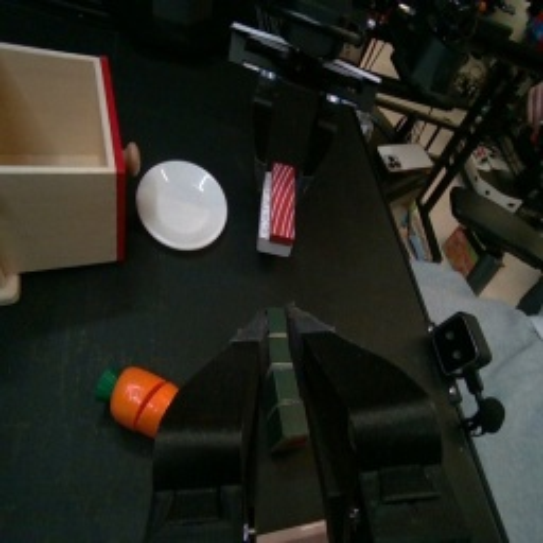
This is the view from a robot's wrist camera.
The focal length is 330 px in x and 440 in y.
<question>What distance is pixel (427,429) from the camera at? Give it in inches.</question>
<answer>2.8</answer>
<question>Does the camera see pixel (20,429) from a shorter distance than pixel (213,480)? (yes/no)</question>
<answer>no</answer>
<question>For this image, is the camera closer to pixel (143,440) or not, when compared with pixel (191,491)? (yes/no)</question>
<answer>no</answer>
